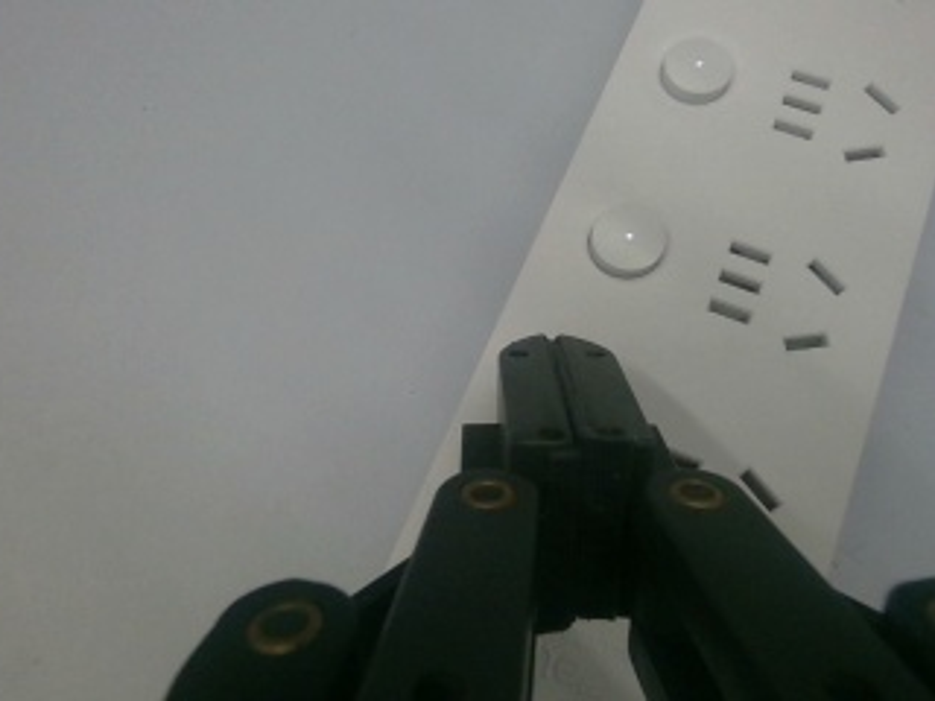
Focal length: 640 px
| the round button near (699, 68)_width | 14 millimeters. |
